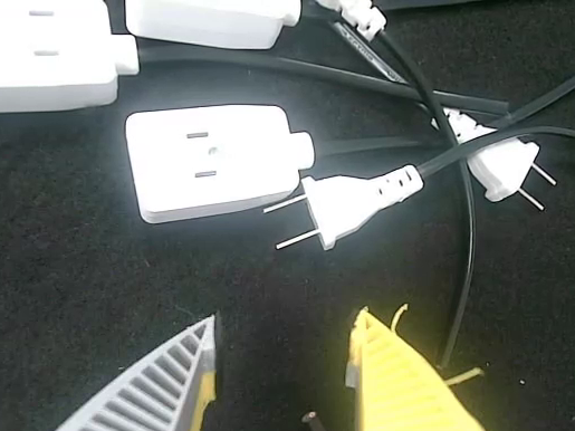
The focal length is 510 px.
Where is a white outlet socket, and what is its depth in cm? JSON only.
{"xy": [210, 160], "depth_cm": 15.0}
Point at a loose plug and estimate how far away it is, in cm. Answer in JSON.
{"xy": [350, 206], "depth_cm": 16.4}
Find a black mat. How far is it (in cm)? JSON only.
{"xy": [31, 334], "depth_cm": 15.4}
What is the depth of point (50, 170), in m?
0.160
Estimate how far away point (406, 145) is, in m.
0.183
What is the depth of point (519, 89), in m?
0.200
